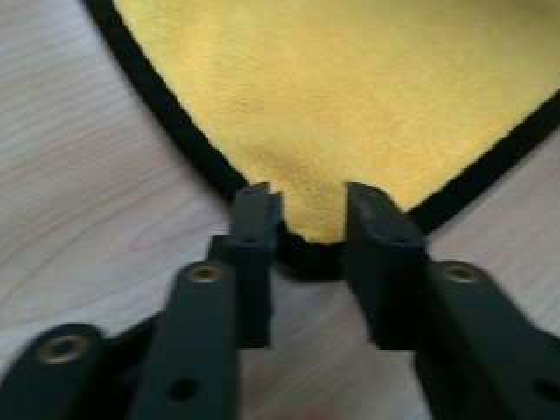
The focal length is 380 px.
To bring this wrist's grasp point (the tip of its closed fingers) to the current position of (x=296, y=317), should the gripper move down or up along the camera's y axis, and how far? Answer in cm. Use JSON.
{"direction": "down", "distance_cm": 2.4}

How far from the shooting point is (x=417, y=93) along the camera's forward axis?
15.0 centimetres

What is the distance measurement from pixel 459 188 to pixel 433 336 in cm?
7.8

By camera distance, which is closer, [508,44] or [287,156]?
[287,156]

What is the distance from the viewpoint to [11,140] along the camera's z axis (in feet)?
0.397

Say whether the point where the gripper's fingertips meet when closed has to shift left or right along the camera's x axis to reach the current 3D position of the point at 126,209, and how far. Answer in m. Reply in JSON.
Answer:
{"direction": "left", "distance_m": 0.055}

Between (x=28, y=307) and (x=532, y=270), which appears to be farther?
(x=532, y=270)

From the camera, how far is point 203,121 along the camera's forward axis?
5.22 inches

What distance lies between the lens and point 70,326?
0.199 ft

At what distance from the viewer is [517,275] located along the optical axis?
0.119 metres

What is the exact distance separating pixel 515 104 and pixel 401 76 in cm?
4.7

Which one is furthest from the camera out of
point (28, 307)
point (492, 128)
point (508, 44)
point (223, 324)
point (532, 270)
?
point (508, 44)

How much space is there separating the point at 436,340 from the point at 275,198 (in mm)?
48

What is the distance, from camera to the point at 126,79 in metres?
0.138

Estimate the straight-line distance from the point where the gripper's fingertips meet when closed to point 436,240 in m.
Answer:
0.043

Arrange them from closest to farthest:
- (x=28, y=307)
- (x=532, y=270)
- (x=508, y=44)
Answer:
1. (x=28, y=307)
2. (x=532, y=270)
3. (x=508, y=44)

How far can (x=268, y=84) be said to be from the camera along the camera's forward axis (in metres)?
0.144

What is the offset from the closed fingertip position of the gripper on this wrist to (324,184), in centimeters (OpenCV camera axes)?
(0.7, -1.5, 1.4)

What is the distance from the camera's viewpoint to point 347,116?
0.463 feet

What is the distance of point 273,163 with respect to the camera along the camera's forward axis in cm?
12.8

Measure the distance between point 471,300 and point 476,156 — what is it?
93mm

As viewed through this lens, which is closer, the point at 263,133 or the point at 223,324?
the point at 223,324

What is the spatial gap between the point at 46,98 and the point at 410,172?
0.427 ft

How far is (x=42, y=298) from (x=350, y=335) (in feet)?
0.278

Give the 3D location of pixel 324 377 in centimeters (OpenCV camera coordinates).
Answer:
(1.2, 4.4, 10.0)

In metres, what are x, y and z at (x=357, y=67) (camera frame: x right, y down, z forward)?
(0.031, -0.058, 0.153)

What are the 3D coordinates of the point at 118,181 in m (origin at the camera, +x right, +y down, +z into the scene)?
(-0.052, -0.009, 0.119)
